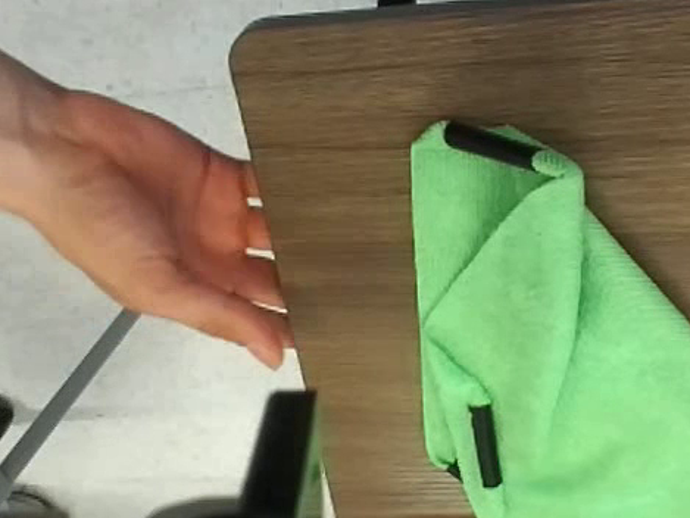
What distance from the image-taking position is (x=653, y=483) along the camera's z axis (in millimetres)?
540

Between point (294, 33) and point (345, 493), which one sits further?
point (345, 493)

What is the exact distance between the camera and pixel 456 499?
603 millimetres

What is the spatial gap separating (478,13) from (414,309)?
15.6cm

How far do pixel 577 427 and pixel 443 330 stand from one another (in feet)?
0.278

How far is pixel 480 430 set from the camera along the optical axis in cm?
56.6

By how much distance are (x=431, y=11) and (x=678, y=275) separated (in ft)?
0.552

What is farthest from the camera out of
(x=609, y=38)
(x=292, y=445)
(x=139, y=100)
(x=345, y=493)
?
(x=139, y=100)

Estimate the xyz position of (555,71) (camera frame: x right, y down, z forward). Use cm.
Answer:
(9.1, -8.0, 46.1)

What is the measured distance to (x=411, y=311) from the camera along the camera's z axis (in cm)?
54.5

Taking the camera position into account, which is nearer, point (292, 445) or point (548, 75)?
point (292, 445)

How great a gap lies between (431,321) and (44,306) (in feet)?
3.956

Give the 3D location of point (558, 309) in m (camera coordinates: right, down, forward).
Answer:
(0.102, 0.024, 0.510)

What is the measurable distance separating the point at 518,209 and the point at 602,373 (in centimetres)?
9.5

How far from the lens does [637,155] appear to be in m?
0.473

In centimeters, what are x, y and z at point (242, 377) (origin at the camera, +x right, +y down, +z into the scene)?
(-15.2, 17.9, 163.6)

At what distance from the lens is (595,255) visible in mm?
486

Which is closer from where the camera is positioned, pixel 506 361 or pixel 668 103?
pixel 668 103

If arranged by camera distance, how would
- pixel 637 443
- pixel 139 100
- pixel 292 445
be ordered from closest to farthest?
pixel 292 445 < pixel 637 443 < pixel 139 100

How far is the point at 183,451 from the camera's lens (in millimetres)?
1751

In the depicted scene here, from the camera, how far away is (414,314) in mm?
545

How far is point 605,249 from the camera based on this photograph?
0.483 meters

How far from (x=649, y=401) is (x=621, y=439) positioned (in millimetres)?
29
